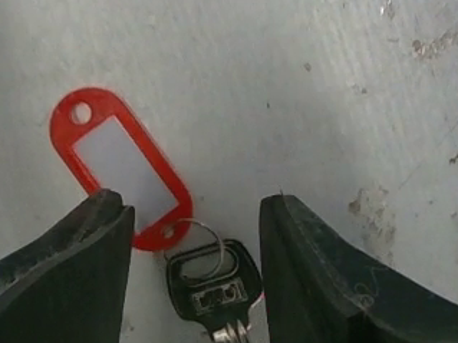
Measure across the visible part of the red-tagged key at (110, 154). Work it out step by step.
Actual size ≈ 4.9 cm
Edges: (66, 97), (177, 240)
Apparent size = √((177 - 66)² + (240 - 97)²) = 181 px
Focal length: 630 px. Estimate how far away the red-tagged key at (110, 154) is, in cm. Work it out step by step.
Depth = focal length × actual size / apparent size = 630 × 4.9 / 181 = 17.1 cm
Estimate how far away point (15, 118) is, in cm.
17.3
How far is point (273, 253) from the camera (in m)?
0.128
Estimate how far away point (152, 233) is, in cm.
16.9
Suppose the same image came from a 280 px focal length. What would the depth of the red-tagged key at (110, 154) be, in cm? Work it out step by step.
Depth = focal length × actual size / apparent size = 280 × 4.9 / 181 = 7.6 cm
